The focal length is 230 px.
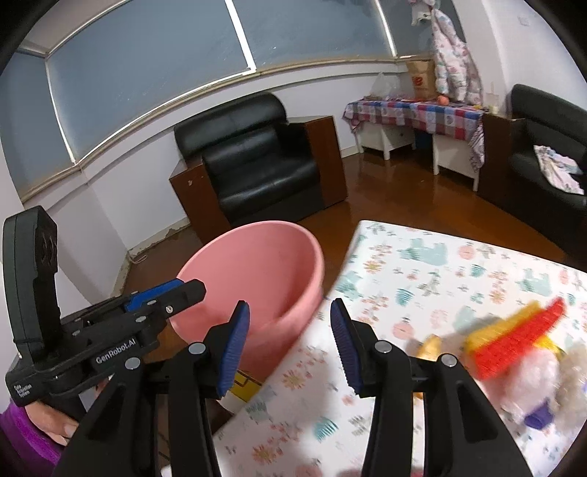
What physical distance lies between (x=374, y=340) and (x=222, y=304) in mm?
347

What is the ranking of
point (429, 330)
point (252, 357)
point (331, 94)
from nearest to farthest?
point (429, 330) → point (252, 357) → point (331, 94)

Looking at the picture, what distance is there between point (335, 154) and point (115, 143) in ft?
5.202

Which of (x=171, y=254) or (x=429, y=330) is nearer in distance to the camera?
(x=429, y=330)

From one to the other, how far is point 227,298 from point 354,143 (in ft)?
6.929

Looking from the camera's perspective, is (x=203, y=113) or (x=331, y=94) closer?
(x=203, y=113)

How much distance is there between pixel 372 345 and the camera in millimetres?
78

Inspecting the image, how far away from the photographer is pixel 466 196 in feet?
3.584

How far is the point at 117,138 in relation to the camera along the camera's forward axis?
1.145 m

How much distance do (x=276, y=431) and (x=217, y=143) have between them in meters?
1.566

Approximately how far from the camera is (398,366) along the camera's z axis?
0.064m

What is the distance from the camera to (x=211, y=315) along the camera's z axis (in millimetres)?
360

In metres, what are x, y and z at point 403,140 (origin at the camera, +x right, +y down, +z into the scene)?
(1.044, -1.007, 1.741)

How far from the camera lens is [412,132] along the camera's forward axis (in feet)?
5.649

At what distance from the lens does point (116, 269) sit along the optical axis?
4.428ft

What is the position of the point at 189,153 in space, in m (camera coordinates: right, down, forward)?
(-0.694, -0.643, 1.320)

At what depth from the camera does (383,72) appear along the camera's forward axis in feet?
5.427
